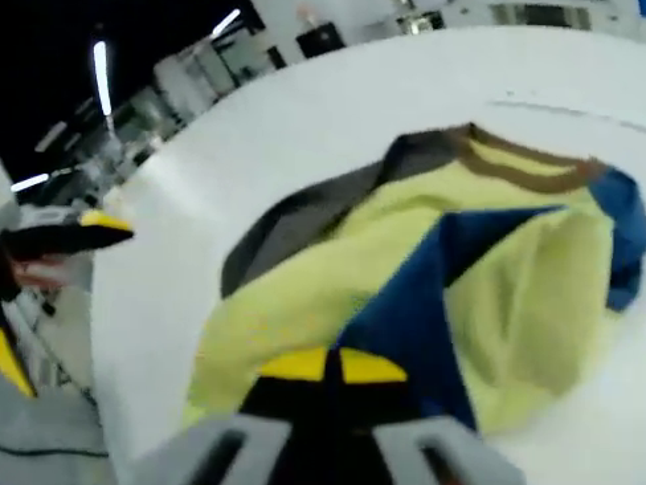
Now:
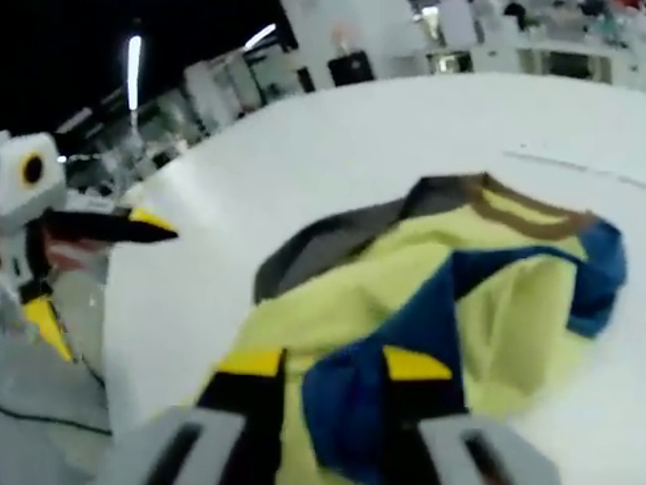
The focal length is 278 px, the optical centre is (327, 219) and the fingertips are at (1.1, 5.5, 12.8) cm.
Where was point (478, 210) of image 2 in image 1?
[468, 165]
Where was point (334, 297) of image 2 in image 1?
[305, 283]
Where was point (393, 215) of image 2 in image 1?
[370, 181]
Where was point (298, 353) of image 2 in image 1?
[268, 353]
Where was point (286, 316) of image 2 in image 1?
[254, 309]
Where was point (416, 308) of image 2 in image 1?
[400, 289]
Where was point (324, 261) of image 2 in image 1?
[296, 242]
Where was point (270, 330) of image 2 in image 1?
[237, 328]
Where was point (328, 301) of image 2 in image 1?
[300, 289]
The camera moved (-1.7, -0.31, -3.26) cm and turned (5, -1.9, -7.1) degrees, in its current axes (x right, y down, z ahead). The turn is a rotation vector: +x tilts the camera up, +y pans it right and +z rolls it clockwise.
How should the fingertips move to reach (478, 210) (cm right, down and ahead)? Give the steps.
Match in image 1: (468, 165)
Lens distortion: too large to triangulate
Depth ≈ 24.3 cm
Right of the camera ≈ 14.8 cm
Down from the camera ≈ -0.9 cm
From the fingertips = (right, down, depth) − fingertips = (14.8, -0.9, 24.3) − (1.1, 5.5, 12.8) = (13.7, -6.4, 11.5) cm
Between the fingers? no
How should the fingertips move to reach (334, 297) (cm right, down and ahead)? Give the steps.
Match in image 1: (305, 283)
Lens distortion: small
Without the rotation = (305, 283) rotated by (-5, 1.9, 7.1) degrees = (304, 306)
Disparity in x = 304 − 334 = -30 px
Pixels from centre = 304 − 327 = -23 px
Depth = (focal length × move right − pixels from centre × move ahead) / disparity = (278 × (-1.7) − (-23) × (-3.26)) / (-30) = (-472.6 − 74.98) / (-30) = -547.58 / (-30) = 18.3 cm
Right of the camera ≈ 0.5 cm
Down from the camera ≈ 5.3 cm
From the fingertips = (right, down, depth) − fingertips = (0.5, 5.3, 18.3) − (1.1, 5.5, 12.8) = (-0.6, -0.2, 5.5) cm
Between the fingers? no
